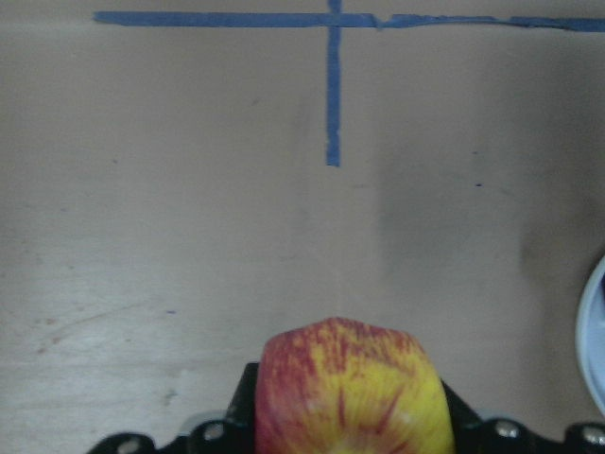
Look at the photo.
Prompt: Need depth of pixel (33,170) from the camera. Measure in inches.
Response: 11.9 inches from the camera.

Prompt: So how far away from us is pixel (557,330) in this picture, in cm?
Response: It's roughly 33.3 centimeters from the lens.

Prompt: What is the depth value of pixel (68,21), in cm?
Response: Around 30.1 centimeters.

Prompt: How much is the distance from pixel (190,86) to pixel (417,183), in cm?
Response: About 17.6 centimeters, straight-line.

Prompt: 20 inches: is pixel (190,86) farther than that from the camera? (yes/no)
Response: no

